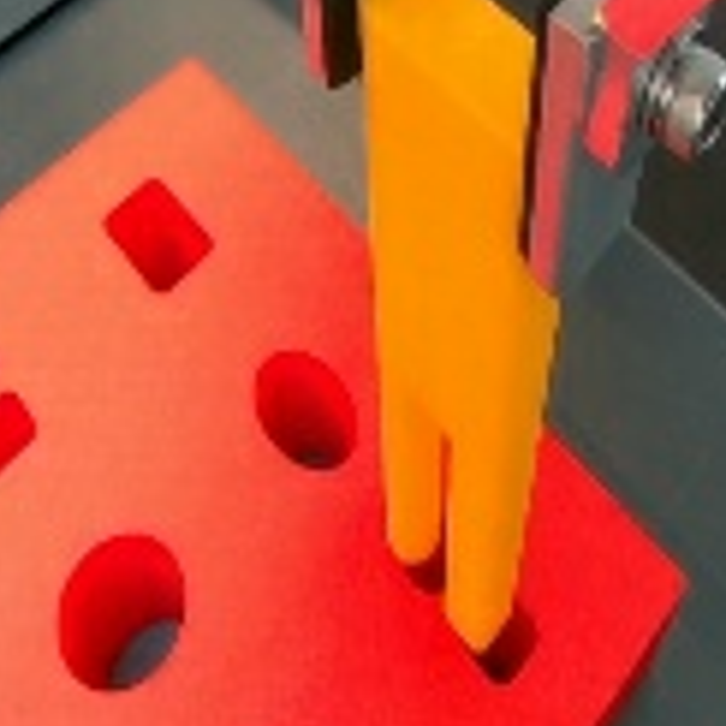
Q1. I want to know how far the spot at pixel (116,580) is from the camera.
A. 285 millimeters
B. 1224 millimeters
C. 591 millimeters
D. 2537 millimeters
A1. A

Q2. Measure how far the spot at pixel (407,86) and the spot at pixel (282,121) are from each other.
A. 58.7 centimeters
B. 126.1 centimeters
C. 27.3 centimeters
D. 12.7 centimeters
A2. C

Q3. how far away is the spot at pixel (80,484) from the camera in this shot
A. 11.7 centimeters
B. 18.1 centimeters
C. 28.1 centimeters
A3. C

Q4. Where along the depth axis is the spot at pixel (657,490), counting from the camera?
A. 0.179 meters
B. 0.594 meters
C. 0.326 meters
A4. C

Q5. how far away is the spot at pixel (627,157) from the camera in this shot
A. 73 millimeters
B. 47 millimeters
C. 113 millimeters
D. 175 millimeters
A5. C

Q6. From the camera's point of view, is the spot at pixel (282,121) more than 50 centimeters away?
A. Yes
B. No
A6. B

